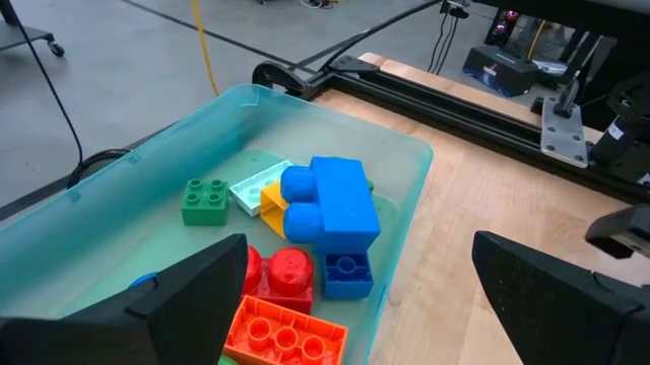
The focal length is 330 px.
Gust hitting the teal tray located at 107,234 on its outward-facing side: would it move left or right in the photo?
right
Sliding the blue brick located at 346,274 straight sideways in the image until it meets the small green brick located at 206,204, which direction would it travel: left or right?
left
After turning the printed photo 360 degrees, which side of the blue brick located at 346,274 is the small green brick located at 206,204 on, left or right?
left
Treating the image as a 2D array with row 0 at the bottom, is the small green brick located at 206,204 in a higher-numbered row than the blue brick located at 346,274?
yes
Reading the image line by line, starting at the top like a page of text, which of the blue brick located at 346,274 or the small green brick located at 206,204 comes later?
the blue brick
